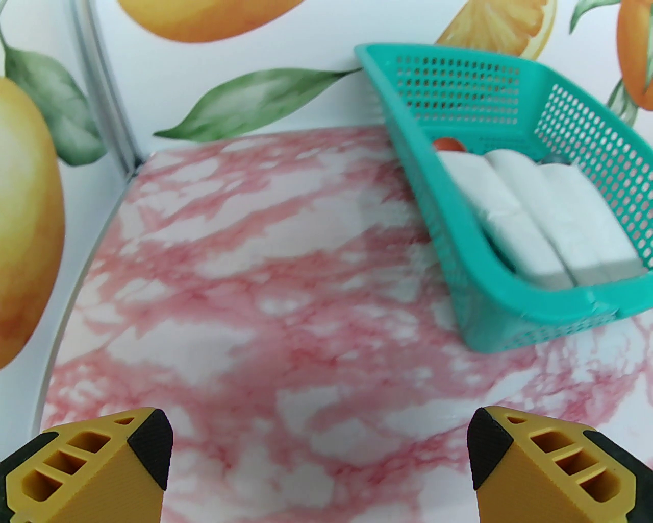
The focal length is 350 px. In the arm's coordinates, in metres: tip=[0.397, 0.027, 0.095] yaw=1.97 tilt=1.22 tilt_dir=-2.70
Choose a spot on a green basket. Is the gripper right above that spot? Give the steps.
Green basket: at (535, 311)
Where the gripper would land: (322, 466)
Error right in the image ~ 0.079 m
Error up in the image ~ 0.022 m
Image right, in the arm's axes = (cos(yaw), sin(yaw)) = (cos(1.97), sin(1.97)) = (-0.389, 0.921)
Image up, in the arm's axes = (-sin(yaw), cos(yaw)) = (-0.921, -0.389)
Move = error right * image right + error up * image up = 0.079 * (-0.389, 0.921) + 0.022 * (-0.921, -0.389) = (-0.051, 0.064) m
Goal = tip + move = (0.397, 0.027) + (-0.051, 0.064) = (0.346, 0.091) m
Length of the move = sqrt((-0.051)**2 + 0.064**2) = 0.082 m
Lined up (within 0.02 m)? 0.082 >= 0.02, so no
